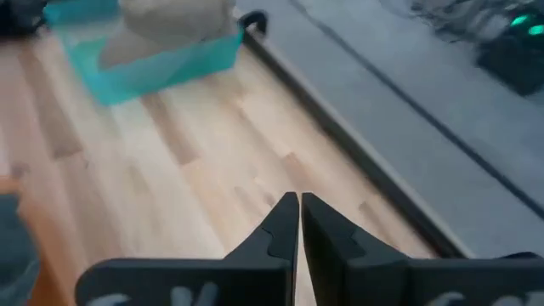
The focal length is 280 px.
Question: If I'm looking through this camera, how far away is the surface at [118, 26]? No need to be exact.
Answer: ~42 cm

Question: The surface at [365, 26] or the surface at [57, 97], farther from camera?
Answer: The surface at [365, 26]

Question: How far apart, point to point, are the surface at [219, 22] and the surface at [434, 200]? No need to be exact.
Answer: ~144 cm

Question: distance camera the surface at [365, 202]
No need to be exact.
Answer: ~39 cm

